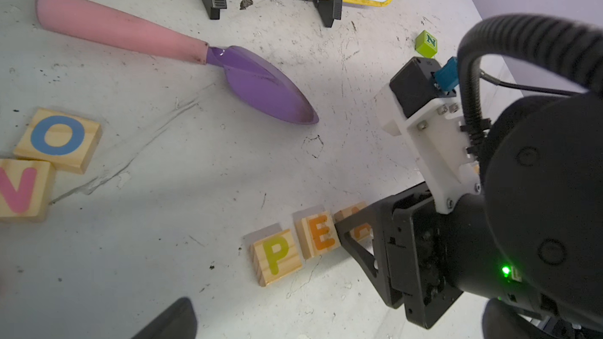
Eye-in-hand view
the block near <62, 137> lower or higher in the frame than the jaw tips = higher
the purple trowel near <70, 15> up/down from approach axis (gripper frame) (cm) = up by 7.9
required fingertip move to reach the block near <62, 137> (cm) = left by 16.7 / up by 1.9 / forward by 9.3
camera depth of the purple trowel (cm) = 19.0
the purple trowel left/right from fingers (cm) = left by 18.1
